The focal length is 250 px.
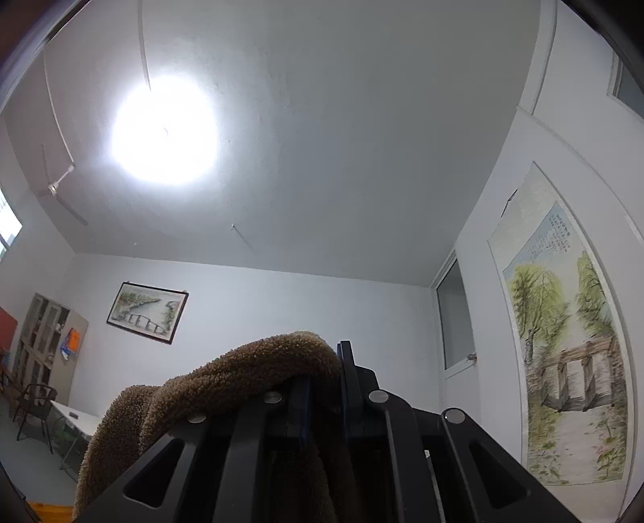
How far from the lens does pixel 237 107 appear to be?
1221 millimetres

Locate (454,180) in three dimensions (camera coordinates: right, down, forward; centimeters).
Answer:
(94.5, -76.1, 154.2)

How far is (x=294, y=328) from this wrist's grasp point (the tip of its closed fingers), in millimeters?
2284

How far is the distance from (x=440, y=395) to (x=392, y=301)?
44.04 inches

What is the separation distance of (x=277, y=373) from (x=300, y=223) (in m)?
2.110

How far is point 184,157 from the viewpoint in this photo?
5.006 feet

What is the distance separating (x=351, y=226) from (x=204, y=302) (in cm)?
172.6

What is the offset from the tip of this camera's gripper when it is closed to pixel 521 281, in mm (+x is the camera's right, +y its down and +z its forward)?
(1123, -46, 982)

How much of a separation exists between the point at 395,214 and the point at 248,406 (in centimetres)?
203.4

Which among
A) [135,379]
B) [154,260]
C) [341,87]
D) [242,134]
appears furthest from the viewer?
[154,260]

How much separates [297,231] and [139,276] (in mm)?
2204

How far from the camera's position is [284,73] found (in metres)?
1.037

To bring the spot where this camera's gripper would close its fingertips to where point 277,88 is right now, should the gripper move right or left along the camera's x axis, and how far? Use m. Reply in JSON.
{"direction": "left", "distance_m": 0.294}

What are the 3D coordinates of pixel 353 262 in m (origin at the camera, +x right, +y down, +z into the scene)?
(0.277, -0.209, 2.506)

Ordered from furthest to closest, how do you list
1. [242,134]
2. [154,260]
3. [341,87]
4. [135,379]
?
[154,260] → [135,379] → [242,134] → [341,87]

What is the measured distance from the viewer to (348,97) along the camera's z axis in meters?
1.156

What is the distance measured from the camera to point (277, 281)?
265.4 centimetres

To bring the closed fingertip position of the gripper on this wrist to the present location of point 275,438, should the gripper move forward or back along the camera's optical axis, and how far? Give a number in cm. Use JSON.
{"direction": "back", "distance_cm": 6.7}

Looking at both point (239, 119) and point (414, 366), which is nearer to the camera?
point (239, 119)

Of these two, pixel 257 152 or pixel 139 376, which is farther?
pixel 139 376

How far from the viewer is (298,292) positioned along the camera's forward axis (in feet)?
8.519

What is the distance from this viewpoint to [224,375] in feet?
0.240

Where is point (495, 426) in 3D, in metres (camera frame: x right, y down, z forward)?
(1.050, 0.891, 1.079)

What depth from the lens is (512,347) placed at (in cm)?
112.0

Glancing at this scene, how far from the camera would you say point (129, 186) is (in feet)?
5.640

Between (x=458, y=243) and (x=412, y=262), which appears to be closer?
(x=458, y=243)

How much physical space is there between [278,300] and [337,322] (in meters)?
0.647
